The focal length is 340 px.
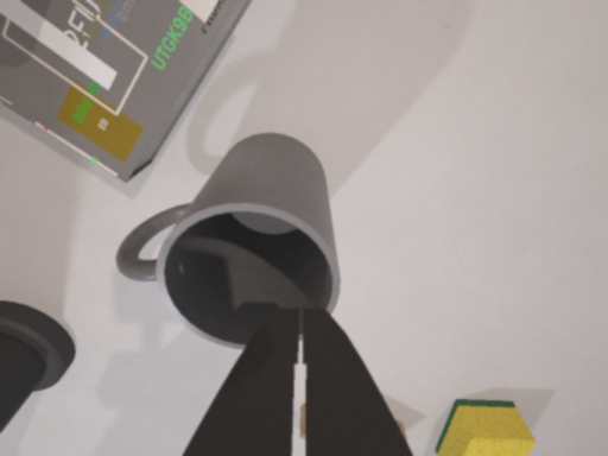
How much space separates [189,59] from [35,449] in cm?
45.9

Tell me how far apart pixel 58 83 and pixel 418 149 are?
194 mm

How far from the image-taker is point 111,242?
0.798ft

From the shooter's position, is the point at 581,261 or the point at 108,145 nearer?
the point at 108,145

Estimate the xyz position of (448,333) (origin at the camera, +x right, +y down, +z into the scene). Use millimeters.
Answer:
(121, 88, 284)

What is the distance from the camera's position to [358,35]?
0.590 feet

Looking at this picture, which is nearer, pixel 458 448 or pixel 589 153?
pixel 589 153

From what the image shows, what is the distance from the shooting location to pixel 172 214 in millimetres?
195

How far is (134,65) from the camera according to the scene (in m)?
0.15

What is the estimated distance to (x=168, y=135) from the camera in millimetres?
205

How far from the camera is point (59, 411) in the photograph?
34.0cm

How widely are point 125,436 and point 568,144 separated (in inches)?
18.57

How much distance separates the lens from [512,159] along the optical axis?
212 millimetres

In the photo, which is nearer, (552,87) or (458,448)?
(552,87)

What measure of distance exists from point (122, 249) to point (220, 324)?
0.06m

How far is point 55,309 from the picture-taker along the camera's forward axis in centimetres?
27.4

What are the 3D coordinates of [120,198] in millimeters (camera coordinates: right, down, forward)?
(-123, -20, 227)
